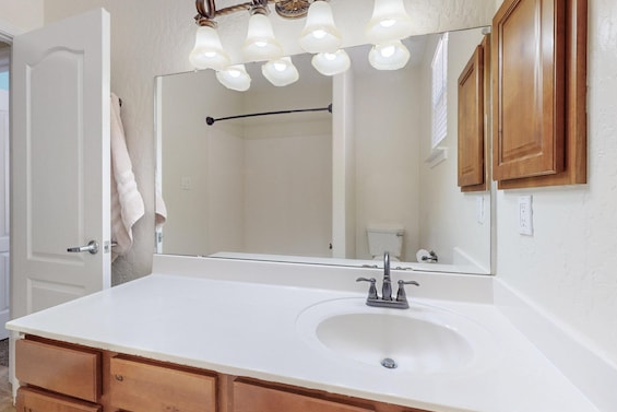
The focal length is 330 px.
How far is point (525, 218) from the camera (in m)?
0.864
